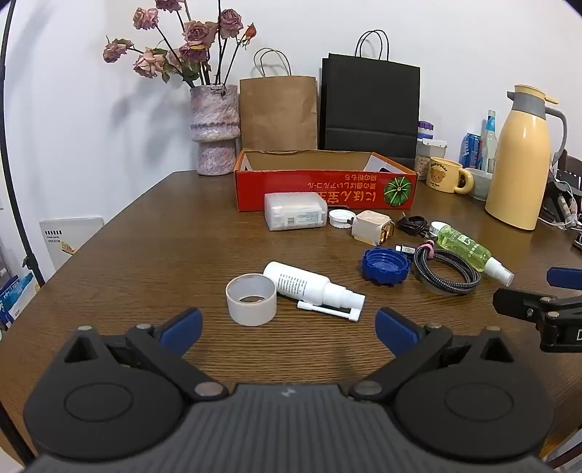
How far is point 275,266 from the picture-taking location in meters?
0.256

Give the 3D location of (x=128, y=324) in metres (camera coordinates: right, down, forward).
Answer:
(-0.150, 0.076, 0.213)

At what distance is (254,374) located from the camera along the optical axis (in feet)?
0.590

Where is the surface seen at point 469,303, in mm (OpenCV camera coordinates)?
(195, 66, 243)

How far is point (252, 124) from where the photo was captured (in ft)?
2.213

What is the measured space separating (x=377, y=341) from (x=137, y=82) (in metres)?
0.903

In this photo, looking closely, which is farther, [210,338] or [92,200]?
[92,200]

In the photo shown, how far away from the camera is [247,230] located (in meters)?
0.389

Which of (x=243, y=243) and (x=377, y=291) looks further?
(x=243, y=243)

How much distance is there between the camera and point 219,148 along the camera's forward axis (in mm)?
652

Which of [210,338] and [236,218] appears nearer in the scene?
[210,338]

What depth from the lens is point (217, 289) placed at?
0.268m

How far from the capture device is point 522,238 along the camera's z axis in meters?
0.392

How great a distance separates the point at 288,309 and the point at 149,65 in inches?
22.79

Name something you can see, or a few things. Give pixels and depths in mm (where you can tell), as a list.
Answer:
- tape roll (251, 298)
- white spray bottle (309, 287): 238 mm
- red cardboard box (323, 191): 448 mm
- brown bag (278, 111): 652 mm
- white plastic case (295, 215): 377 mm
- beige charger (371, 227): 346 mm

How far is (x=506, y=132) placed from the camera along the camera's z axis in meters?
0.405

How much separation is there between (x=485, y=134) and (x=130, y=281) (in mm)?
1037

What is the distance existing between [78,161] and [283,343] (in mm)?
998
